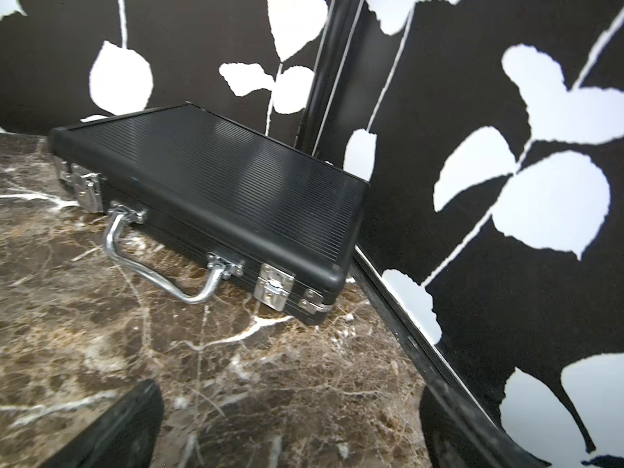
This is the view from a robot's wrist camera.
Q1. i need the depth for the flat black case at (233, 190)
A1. 24.4 cm

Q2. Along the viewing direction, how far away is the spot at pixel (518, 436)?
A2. 26.8 cm

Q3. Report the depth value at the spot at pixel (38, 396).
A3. 13.6 cm

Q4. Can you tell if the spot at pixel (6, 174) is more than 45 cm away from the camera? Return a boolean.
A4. False

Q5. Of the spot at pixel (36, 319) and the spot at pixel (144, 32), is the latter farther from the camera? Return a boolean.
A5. True

